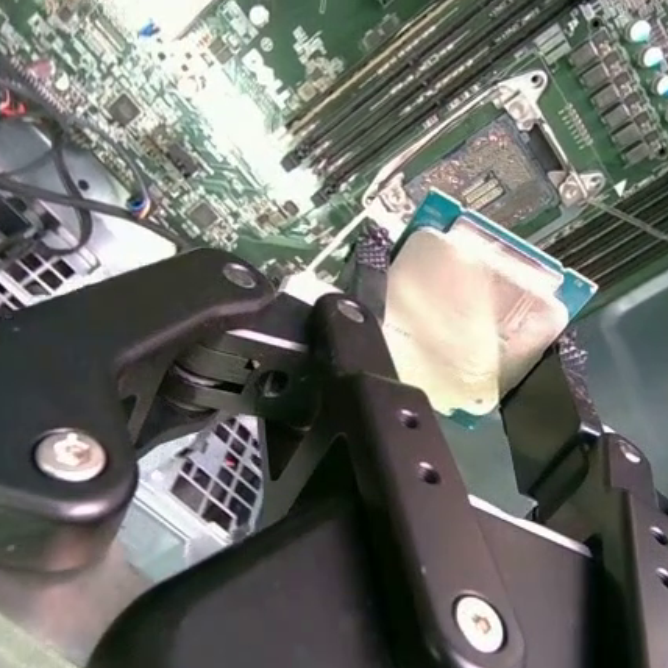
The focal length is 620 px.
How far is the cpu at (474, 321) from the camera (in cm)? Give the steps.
Physical span: about 4.3 cm
Edges: (387, 267), (537, 360)
Apparent span = sqrt((537 - 387)^2 + (360 - 267)^2) = 176 px
Distance from the camera = focal length * physical span / apparent span = 620 * 4.3 / 176 = 15.1 cm
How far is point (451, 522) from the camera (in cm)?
7.2
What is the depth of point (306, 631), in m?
0.06
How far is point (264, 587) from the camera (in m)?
0.06
